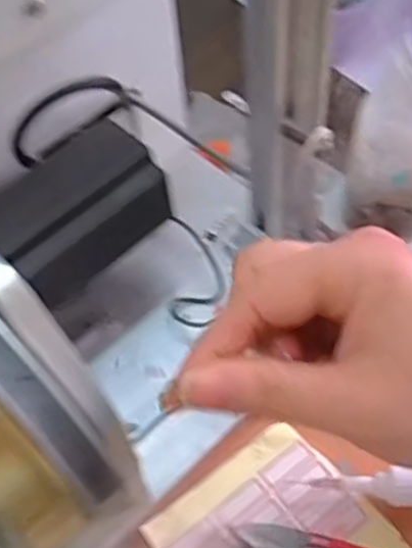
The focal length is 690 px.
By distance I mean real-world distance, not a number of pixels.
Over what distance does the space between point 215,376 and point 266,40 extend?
6.36 inches

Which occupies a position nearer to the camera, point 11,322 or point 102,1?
point 11,322

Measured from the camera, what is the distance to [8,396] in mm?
215

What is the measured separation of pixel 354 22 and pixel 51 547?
1.684ft

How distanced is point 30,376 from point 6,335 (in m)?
0.015

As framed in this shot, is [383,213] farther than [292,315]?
Yes

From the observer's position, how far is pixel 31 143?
377 mm

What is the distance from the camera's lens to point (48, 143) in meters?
0.384

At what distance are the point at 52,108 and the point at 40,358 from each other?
0.608ft

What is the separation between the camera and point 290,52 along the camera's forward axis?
0.307 meters

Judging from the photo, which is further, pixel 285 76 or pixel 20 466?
pixel 285 76

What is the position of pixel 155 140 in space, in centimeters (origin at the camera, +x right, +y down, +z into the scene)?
(-3.2, -8.5, 44.9)

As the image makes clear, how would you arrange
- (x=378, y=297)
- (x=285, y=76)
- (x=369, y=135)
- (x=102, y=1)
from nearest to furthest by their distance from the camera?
(x=378, y=297)
(x=285, y=76)
(x=102, y=1)
(x=369, y=135)

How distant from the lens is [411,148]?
41.8 cm

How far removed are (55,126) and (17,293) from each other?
0.578 ft

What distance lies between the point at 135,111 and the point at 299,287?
25.1 centimetres

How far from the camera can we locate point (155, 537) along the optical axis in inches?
14.51

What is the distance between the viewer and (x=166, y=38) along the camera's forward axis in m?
0.429

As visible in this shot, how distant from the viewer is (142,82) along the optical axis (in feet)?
1.435

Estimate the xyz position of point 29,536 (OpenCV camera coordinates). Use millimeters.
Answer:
(-64, 95, 248)

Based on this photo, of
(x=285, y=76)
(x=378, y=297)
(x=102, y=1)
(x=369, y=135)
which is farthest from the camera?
(x=369, y=135)

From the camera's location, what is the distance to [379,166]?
1.414 ft

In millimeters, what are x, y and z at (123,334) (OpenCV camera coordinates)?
(-51, 38, 431)
